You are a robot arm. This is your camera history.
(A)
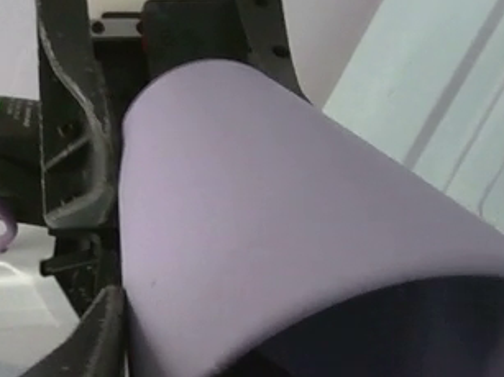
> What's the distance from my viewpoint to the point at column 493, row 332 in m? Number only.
0.135
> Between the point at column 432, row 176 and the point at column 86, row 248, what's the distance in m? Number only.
0.329
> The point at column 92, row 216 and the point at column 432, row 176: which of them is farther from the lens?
point at column 432, row 176
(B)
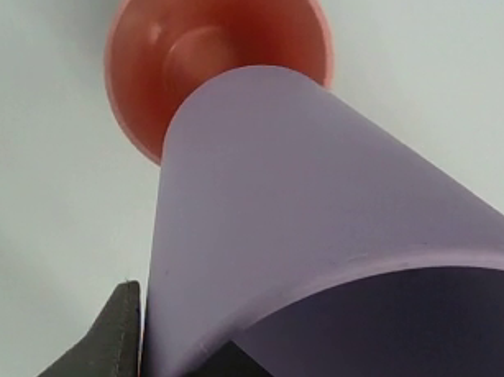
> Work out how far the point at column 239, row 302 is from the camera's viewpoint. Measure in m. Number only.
0.092
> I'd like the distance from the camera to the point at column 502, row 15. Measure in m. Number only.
0.381
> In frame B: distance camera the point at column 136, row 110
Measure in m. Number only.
0.262
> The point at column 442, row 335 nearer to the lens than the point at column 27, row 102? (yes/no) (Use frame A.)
Yes
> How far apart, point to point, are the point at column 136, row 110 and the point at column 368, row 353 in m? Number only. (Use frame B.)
0.145
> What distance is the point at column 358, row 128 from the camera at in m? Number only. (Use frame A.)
0.706
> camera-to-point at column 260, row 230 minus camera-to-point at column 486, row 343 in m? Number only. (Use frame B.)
-0.037
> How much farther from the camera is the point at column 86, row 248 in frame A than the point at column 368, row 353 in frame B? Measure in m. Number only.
0.217
